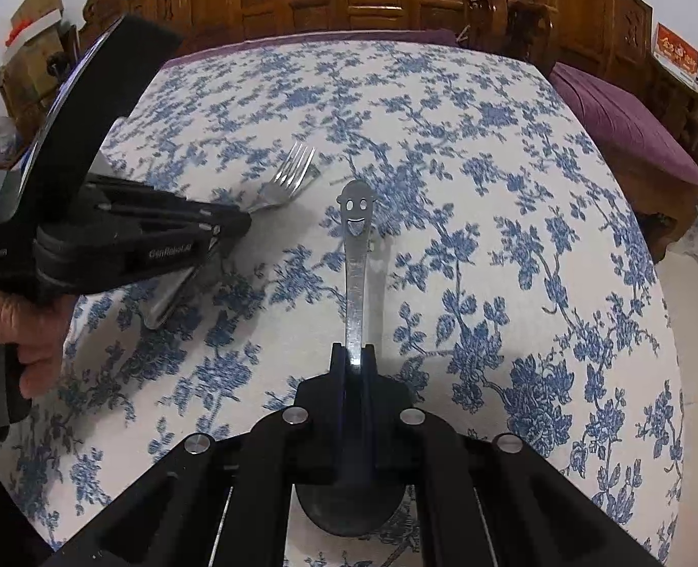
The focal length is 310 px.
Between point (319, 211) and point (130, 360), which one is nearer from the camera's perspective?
point (130, 360)

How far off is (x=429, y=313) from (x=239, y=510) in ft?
0.49

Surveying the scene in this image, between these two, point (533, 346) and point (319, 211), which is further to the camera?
point (319, 211)

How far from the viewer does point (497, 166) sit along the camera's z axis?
0.790ft

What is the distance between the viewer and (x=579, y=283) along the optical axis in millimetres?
176

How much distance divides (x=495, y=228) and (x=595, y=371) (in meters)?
0.12

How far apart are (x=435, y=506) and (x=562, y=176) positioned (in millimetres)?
301

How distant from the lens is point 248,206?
0.23m

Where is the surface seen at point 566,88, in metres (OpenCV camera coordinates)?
(0.540, -0.481, 0.522)

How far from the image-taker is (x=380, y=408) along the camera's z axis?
8.2 cm

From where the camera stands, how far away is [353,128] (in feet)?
0.92

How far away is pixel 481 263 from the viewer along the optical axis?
0.19m

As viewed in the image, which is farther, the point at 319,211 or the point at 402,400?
the point at 319,211

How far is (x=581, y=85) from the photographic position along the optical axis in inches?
22.58

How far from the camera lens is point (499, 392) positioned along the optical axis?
0.483 ft

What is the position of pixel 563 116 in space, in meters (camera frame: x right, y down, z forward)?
(0.284, -0.220, 0.300)

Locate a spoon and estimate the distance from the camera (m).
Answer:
(357, 260), 0.147 m

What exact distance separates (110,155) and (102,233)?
39.3 cm
